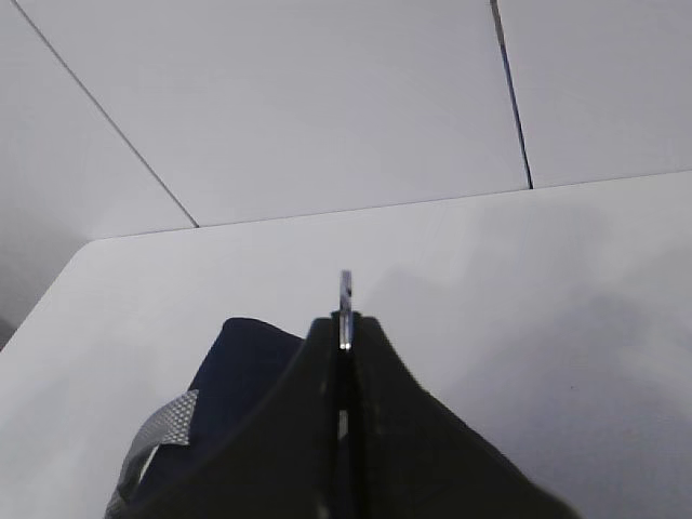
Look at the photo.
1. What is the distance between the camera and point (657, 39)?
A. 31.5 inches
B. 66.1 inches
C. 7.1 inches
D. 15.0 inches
D.
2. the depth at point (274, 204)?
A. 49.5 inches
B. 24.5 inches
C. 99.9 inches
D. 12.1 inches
B.
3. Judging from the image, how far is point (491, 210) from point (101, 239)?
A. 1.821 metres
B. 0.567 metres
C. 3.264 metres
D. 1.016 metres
B.
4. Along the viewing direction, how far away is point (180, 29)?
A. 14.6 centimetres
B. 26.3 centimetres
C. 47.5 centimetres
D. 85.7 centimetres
C.
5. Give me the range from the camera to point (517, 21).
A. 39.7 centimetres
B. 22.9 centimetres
A.
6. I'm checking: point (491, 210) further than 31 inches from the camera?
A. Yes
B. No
B.
